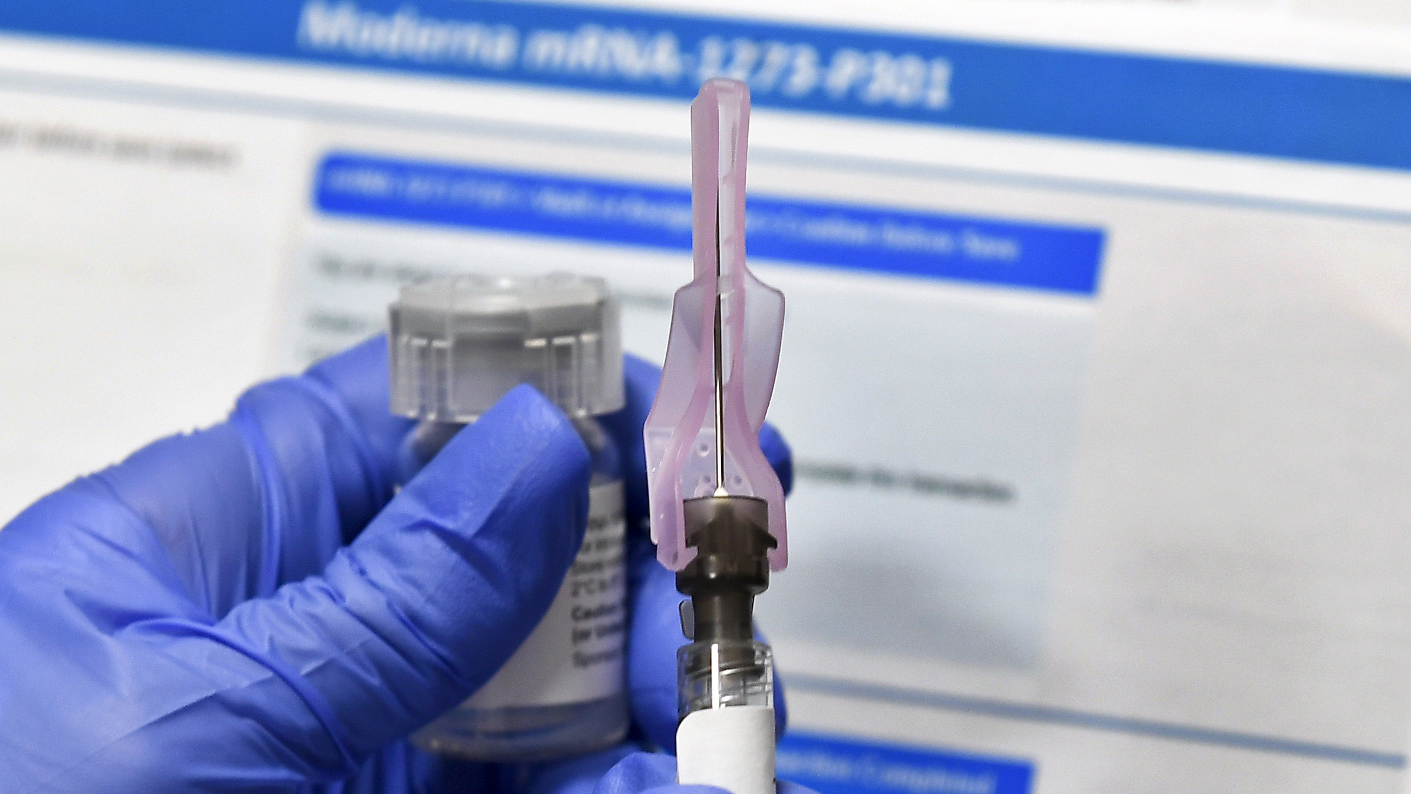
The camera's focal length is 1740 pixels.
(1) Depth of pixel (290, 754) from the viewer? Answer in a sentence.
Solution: The range from the camera to pixel (290, 754) is 15.7cm.
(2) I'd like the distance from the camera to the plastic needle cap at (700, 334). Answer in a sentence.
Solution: The range from the camera to the plastic needle cap at (700, 334) is 14.6cm.
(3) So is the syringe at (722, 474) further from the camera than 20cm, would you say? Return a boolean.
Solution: False
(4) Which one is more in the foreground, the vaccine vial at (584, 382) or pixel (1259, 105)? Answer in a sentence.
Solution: For the vaccine vial at (584, 382) versus pixel (1259, 105), closer to the camera is the vaccine vial at (584, 382).
